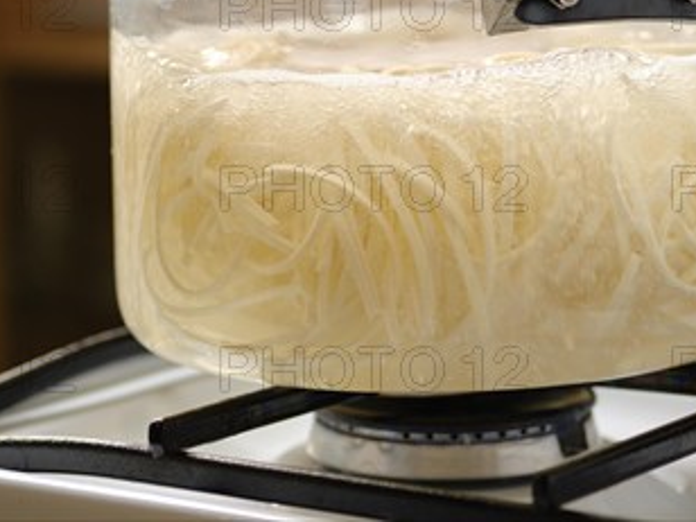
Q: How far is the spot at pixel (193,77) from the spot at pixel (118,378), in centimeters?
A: It comes to 16.4 centimeters.
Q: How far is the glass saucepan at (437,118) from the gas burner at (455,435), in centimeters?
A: It comes to 8.7 centimeters.
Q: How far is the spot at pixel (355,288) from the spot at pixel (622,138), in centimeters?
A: It comes to 7.8 centimeters.
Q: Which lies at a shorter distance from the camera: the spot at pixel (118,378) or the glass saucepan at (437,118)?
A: The glass saucepan at (437,118) sits closer.
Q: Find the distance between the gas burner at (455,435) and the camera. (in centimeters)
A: Looks like 81.8 centimeters.
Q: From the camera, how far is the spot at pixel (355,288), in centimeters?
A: 79.5 centimeters, roughly.
